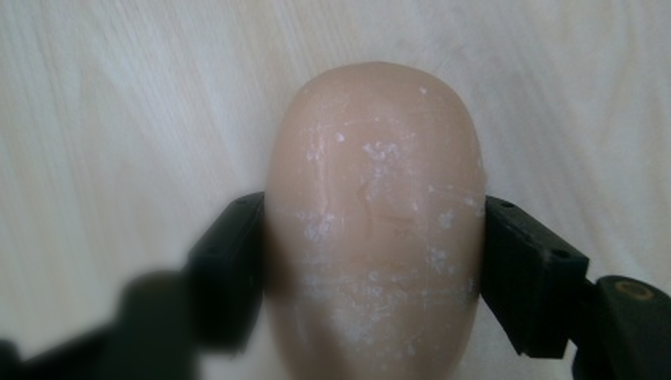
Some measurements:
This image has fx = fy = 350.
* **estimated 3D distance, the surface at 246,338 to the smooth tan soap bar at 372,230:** 1.4 inches
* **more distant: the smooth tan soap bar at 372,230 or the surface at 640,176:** the surface at 640,176
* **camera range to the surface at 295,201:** 2.9 inches
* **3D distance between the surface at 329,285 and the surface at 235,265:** 0.8 inches
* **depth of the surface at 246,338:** 2.9 inches
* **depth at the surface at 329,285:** 2.8 inches
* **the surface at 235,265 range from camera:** 2.6 inches
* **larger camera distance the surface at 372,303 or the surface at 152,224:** the surface at 152,224
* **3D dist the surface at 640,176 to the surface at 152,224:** 6.9 inches
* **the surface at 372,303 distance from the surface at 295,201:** 1.0 inches
